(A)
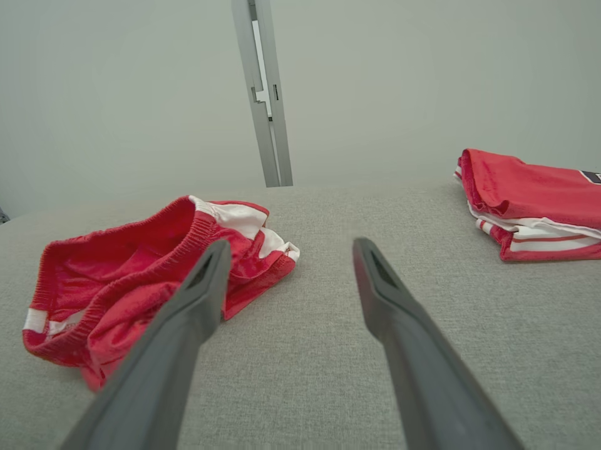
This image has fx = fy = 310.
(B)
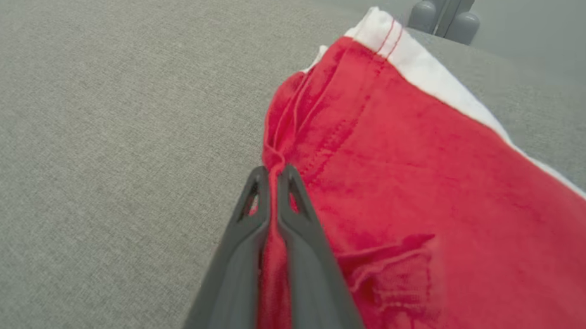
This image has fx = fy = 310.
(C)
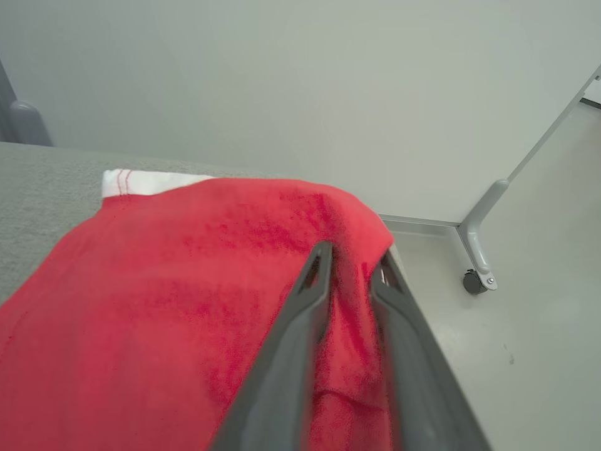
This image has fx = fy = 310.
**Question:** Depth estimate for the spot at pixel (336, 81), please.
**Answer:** Somewhere near 51.9 centimeters.

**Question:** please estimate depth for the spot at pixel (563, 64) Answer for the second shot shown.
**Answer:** It's about 50.7 centimeters away.

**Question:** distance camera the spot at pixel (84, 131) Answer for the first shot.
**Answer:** I'd say 83.1 centimeters.

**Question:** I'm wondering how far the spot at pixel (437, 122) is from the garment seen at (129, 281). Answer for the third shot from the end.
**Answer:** Looks like 72.9 centimeters.

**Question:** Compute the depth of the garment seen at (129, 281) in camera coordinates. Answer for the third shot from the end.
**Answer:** Looks like 21.9 centimeters.

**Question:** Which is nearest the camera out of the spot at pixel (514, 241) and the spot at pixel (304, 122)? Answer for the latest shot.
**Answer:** Should be the spot at pixel (304, 122).

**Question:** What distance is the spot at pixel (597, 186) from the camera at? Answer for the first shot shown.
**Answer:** It's 34.6 centimeters away.

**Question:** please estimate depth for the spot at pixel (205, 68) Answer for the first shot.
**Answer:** It's roughly 71.5 centimeters from the lens.

